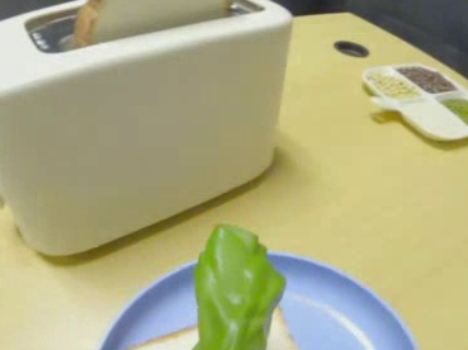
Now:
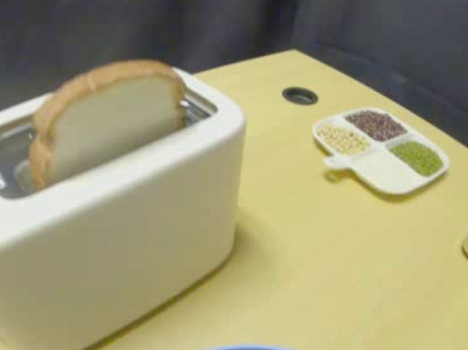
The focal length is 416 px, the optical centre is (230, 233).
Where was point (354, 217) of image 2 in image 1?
[400, 157]
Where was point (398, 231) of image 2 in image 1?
[445, 176]
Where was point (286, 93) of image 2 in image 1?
[337, 45]
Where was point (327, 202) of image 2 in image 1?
[373, 140]
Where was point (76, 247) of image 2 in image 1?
[108, 110]
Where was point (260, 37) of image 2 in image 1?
[315, 1]
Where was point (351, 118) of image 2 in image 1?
[402, 71]
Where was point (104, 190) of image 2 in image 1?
[145, 51]
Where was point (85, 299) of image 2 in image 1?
[109, 181]
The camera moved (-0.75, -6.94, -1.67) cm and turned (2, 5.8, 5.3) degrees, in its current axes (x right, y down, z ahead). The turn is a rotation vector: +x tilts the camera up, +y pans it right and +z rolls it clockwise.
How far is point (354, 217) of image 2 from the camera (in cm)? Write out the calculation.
Match in image 1: (400, 157)
Lens distortion: too large to triangulate
Depth ≈ 43.2 cm
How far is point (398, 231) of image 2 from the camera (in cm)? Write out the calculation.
Match in image 1: (445, 176)
Lens distortion: too large to triangulate
Depth ≈ 42.4 cm
